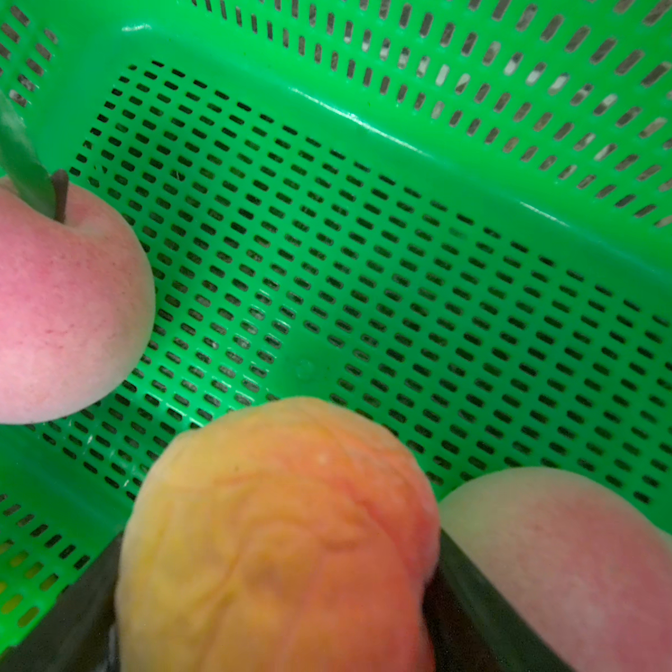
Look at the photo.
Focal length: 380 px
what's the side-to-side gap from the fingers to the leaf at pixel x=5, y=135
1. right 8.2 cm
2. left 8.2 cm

2

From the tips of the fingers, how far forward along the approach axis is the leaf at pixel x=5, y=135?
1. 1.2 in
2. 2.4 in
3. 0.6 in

2

